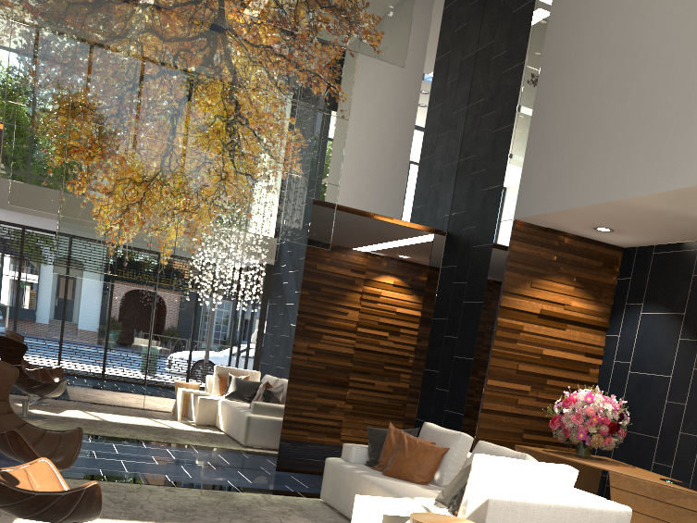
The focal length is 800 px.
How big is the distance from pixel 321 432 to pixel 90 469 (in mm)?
5049

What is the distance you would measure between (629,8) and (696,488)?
12.2 feet

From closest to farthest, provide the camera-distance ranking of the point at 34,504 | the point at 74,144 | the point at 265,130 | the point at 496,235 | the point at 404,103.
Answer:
the point at 34,504 → the point at 74,144 → the point at 265,130 → the point at 496,235 → the point at 404,103

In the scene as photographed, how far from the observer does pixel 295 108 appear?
24.8 ft

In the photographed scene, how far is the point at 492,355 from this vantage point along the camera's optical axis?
25.0 feet

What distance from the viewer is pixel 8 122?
6.75 m

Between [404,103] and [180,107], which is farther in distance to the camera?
[404,103]

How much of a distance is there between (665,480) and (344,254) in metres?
6.57

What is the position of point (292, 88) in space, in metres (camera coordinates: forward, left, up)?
(7.55, 0.47, 1.41)

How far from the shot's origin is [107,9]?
7069 millimetres

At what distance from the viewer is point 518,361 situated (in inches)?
304

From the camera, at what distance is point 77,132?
692 cm

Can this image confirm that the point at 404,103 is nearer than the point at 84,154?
No

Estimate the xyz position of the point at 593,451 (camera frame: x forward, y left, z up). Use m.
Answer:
(7.78, -2.48, -1.85)

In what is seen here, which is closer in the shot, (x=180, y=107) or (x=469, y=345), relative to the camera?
(x=180, y=107)

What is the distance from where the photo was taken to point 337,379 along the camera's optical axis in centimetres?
1158

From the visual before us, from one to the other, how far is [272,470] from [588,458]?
326 cm

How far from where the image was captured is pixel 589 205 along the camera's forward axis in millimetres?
6708

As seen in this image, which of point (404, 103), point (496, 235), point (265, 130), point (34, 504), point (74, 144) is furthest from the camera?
point (404, 103)

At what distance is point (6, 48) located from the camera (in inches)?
267

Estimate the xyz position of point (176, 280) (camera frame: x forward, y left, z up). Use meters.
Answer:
(7.10, 1.46, -0.17)

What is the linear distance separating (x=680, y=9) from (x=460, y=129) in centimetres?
316

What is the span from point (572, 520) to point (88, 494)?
2678mm
